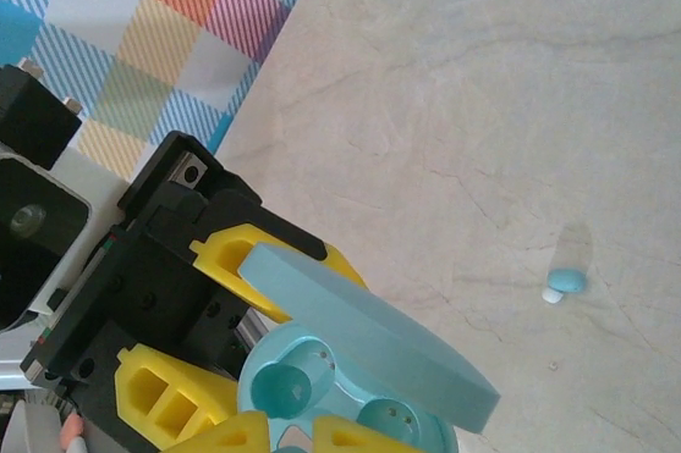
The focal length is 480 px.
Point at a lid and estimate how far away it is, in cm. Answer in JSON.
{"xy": [372, 336], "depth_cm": 7.9}
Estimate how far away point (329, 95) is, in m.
0.535
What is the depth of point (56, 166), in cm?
13.5
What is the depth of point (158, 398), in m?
0.138
